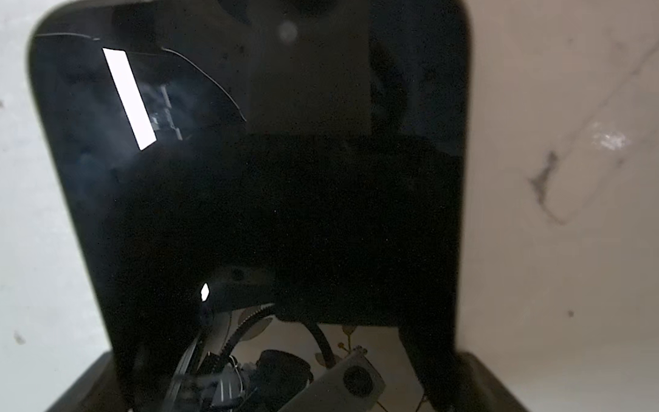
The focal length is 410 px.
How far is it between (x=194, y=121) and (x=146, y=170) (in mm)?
13

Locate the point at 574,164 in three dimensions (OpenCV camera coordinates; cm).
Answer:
(4.7, -0.8, 8.4)

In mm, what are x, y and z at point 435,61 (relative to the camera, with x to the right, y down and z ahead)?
(17, -22, 66)

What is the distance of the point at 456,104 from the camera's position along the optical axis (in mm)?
69

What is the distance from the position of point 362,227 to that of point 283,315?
0.92 inches

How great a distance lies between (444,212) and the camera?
7.9 cm

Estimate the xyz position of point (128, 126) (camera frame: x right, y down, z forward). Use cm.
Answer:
(-3.5, -1.3, 6.6)

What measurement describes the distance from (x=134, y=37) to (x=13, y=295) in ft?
0.211

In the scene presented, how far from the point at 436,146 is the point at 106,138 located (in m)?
0.058

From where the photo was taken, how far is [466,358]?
98 millimetres

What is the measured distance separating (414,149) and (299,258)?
2.8cm

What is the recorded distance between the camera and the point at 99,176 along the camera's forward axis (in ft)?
0.230

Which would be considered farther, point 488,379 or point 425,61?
point 488,379

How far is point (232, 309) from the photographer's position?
0.272 feet

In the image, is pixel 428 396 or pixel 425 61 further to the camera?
pixel 428 396

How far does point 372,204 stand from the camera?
7.7 cm

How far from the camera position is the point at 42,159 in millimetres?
74

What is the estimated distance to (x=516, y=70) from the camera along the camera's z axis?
75 millimetres

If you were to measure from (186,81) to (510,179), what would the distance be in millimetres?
64

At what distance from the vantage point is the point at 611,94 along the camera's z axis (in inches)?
3.08

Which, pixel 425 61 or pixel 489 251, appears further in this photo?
pixel 489 251
